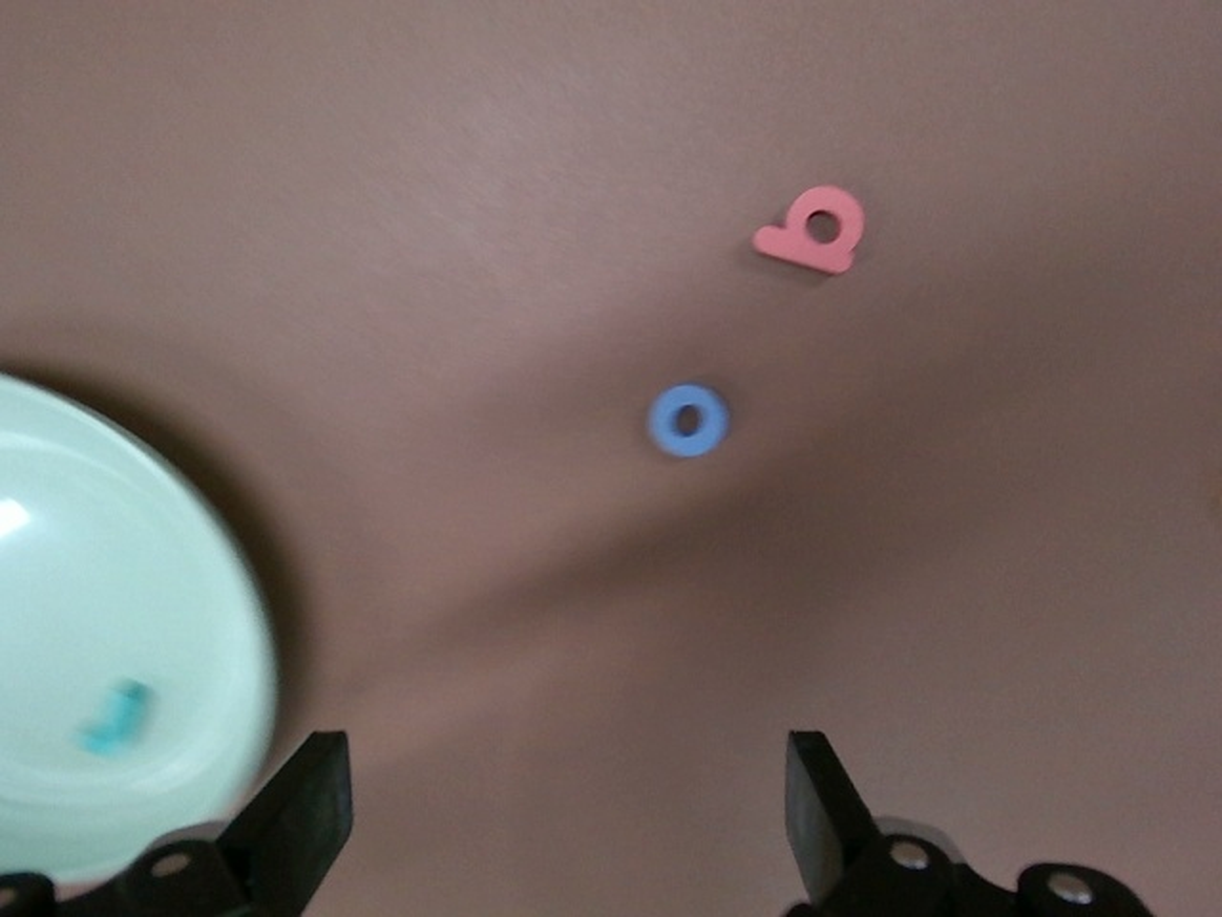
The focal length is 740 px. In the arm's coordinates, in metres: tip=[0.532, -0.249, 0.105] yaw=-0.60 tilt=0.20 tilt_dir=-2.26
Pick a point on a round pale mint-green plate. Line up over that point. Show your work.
Round pale mint-green plate: pixel (138, 660)
Spot straight below the gripper: (593, 549)
Offset right in the picture ≈ -0.174 m
Offset up in the picture ≈ -0.039 m
Picture right, in the arm's axes = (cos(yaw), sin(yaw)) = (cos(-0.60), sin(-0.60)) = (0.825, -0.565)
Picture up, in the arm's axes = (-sin(yaw), cos(yaw)) = (0.565, 0.825)
Move = offset right × picture right + offset up × picture up = -0.174 × (0.825, -0.565) + (-0.039) × (0.565, 0.825) = (-0.166, 0.066) m
Goal = tip + move = (0.532, -0.249) + (-0.166, 0.066) = (0.366, -0.183) m
Length of the move = √((-0.166)² + 0.066²) = 0.179 m
Lined up before the move (within 0.02 m)? 0.179 ≥ 0.02, so no
